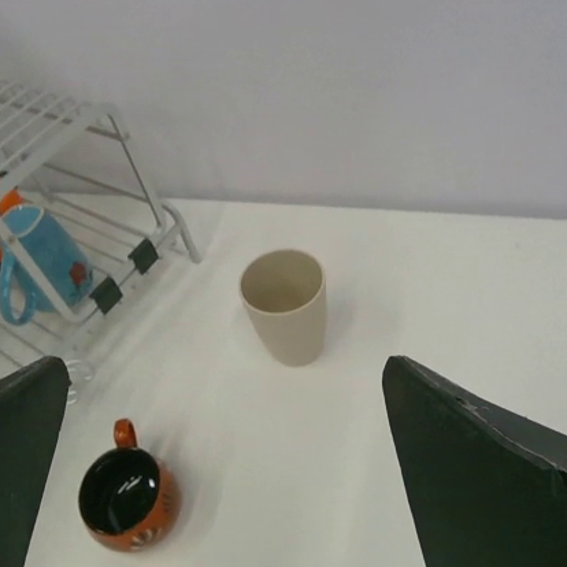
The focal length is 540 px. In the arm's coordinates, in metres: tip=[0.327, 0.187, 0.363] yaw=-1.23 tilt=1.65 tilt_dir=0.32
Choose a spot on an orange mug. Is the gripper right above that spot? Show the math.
Orange mug: at (129, 490)
Where the gripper would land: below the image
Error right in the image ≈ -0.159 m
Error up in the image ≈ 0.118 m
Image right, in the arm's axes = (cos(yaw), sin(yaw)) = (cos(-1.23), sin(-1.23)) = (0.334, -0.942)
Image up, in the arm's axes = (-sin(yaw), cos(yaw)) = (0.942, 0.334)
Move = error right × image right + error up × image up = -0.159 × (0.334, -0.942) + 0.118 × (0.942, 0.334) = (0.058, 0.189) m
Target = tip + move = (0.327, 0.187) + (0.058, 0.189) = (0.385, 0.376) m
Length of the move = √(0.058² + 0.189²) = 0.198 m
Lined up (within 0.02 m)? 0.198 ≥ 0.02, so no
